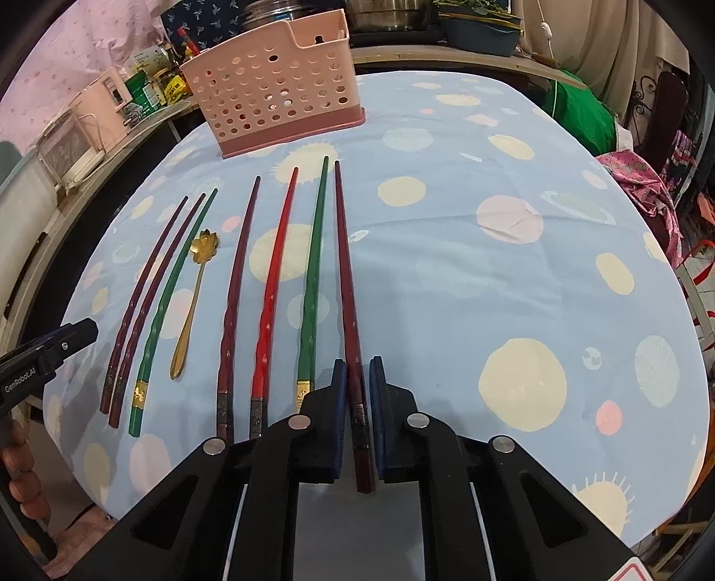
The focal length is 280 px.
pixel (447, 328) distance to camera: 5.2in
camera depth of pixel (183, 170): 12.2in
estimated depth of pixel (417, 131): 9.3in
